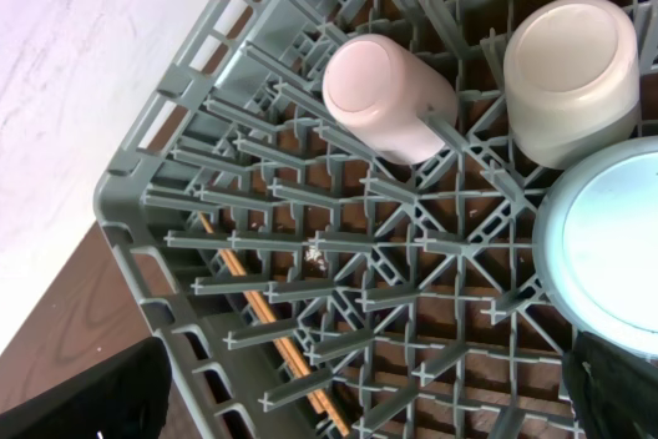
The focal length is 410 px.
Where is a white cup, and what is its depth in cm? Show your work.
Position in the image: (571, 67)
Opposite edges: (506, 84), (638, 84)
Size in the image = 638 - 506 = 132 px
Physical size ≈ 6.4 cm
Depth = focal length · physical size / size in the image = 410 · 6.4 / 132 = 19.9 cm
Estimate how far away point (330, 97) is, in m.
0.25
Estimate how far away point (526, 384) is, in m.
0.28
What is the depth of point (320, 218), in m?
0.37
